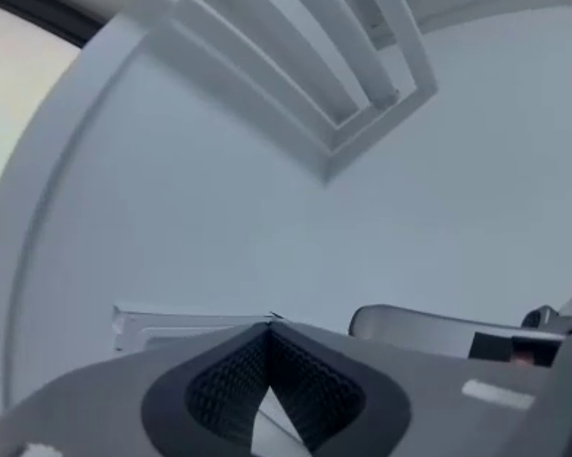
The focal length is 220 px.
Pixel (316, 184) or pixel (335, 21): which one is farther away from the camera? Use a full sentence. Out of pixel (316, 184) and pixel (335, 21), the one further from the camera is pixel (316, 184).
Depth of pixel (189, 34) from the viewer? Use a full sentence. Pixel (189, 34) lies at roughly 528mm from the camera.
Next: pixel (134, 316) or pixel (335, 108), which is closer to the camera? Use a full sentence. Of pixel (134, 316) and pixel (335, 108), the shallower in depth is pixel (134, 316).
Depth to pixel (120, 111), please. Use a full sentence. The estimated depth of pixel (120, 111) from the camera is 422mm.
